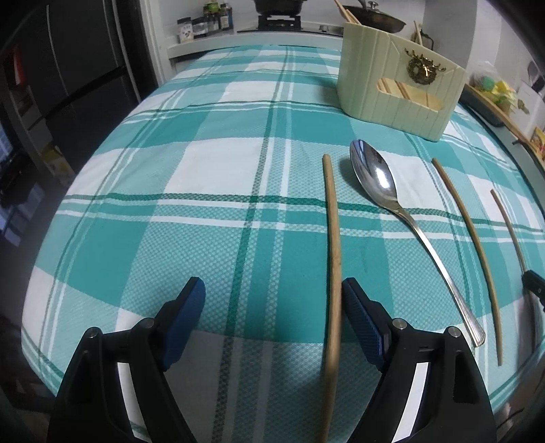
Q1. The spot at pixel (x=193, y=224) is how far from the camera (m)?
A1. 0.143m

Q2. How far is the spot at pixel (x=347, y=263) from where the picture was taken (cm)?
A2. 12.5cm

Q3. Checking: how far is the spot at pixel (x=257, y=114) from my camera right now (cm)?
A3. 22.6cm

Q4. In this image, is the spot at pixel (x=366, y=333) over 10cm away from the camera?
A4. no

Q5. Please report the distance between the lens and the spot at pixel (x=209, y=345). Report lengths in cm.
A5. 9.9cm

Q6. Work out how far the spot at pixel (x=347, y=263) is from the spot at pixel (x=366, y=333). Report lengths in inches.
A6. 2.1in

